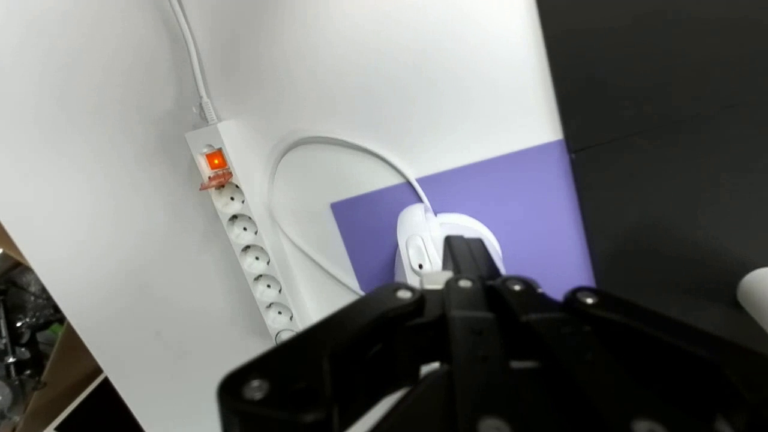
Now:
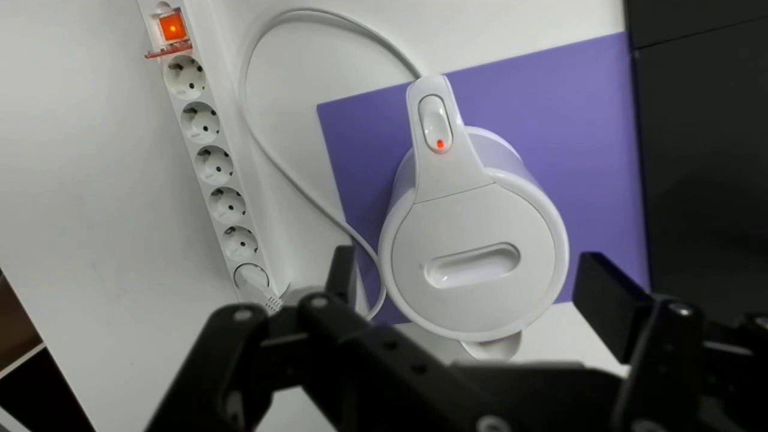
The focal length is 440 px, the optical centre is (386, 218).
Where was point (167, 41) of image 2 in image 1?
[212, 170]
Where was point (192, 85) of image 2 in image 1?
[232, 198]
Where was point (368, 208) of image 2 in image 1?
[376, 277]
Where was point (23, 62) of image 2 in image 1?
[96, 185]
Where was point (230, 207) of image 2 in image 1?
[268, 286]
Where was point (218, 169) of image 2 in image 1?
[257, 258]
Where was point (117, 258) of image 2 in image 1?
[178, 327]
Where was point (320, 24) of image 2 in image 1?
[328, 146]
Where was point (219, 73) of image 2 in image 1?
[252, 188]
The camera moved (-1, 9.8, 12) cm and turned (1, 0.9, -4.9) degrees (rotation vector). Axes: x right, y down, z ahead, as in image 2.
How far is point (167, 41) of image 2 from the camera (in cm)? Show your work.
Match in image 1: (212, 170)
Lens distortion: small
Without the rotation = (212, 170) rotated by (-1, -0.9, 4.9) degrees = (209, 162)
Parallax in y = 162 - 41 = 121 px
Pixels from centre = 162 - 218 = -56 px
Depth = (focal length * move down - pixels from centre * move ahead) / parallax = (440 * 9.8 - (-56) * 12) / 121 = (4312 - (-672)) / 121 = 4984 / 121 = 41.2 cm
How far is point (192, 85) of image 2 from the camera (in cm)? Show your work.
Match in image 1: (232, 198)
Lens distortion: small
Without the rotation = (232, 198) rotated by (-1, -0.9, 4.9) degrees = (226, 192)
Parallax in y = 192 - 85 = 107 px
Pixels from centre = 192 - 218 = -26 px
Depth = (focal length * move down - pixels from centre * move ahead) / parallax = (440 * 9.8 - (-26) * 12) / 107 = (4312 - (-312)) / 107 = 4624 / 107 = 43.2 cm
